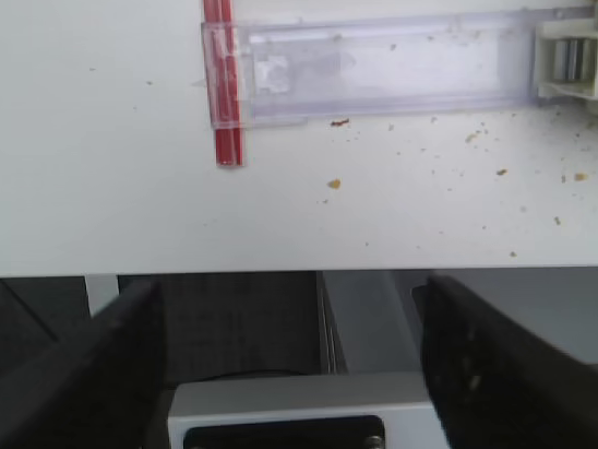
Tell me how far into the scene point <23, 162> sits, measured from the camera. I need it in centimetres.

21.6 cm.

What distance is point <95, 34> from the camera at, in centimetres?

19.8 cm.

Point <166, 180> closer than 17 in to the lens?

Yes.

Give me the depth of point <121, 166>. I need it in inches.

8.5 in.

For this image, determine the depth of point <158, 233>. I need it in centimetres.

22.6 cm.

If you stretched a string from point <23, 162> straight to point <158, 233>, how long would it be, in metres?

0.061 m.

